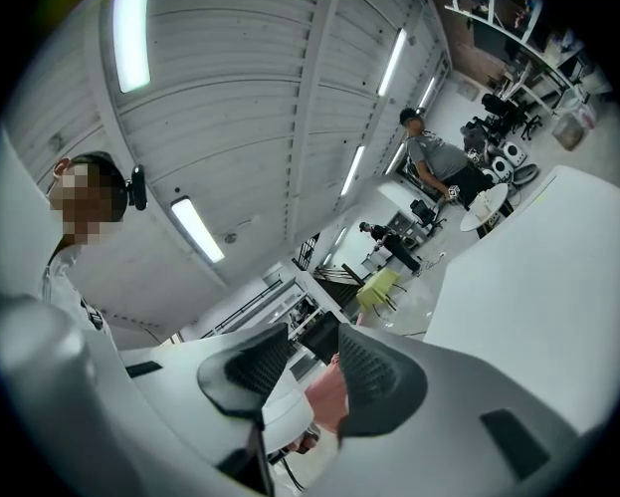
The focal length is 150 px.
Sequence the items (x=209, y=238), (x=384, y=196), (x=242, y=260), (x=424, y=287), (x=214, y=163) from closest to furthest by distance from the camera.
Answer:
(x=214, y=163) < (x=209, y=238) < (x=424, y=287) < (x=242, y=260) < (x=384, y=196)

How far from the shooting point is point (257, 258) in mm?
4063

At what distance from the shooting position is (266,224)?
3298 mm

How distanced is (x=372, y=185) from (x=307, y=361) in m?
6.03

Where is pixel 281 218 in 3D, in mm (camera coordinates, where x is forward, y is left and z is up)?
(3552, 694, 718)

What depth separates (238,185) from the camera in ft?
6.89

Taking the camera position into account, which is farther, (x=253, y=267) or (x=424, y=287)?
(x=253, y=267)

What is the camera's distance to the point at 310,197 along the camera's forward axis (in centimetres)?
378.0

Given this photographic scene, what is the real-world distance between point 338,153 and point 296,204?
1.62 metres

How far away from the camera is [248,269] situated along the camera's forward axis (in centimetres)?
393.8

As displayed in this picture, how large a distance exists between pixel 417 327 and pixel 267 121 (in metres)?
3.63

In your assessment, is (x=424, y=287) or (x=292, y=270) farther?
(x=292, y=270)

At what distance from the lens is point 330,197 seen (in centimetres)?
450.6

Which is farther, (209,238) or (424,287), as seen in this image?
(424,287)

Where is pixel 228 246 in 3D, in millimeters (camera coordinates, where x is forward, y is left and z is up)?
(2888, 1679, 42)

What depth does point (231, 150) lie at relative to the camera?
1.62m

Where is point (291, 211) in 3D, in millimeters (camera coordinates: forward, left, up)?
(3386, 433, 845)

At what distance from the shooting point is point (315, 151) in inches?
105.91

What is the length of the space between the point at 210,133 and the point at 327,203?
3802 mm

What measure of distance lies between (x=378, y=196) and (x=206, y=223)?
5366 millimetres

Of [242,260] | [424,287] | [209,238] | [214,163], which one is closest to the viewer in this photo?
[214,163]

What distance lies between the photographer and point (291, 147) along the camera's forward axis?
2230mm

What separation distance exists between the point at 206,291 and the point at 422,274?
5306 millimetres
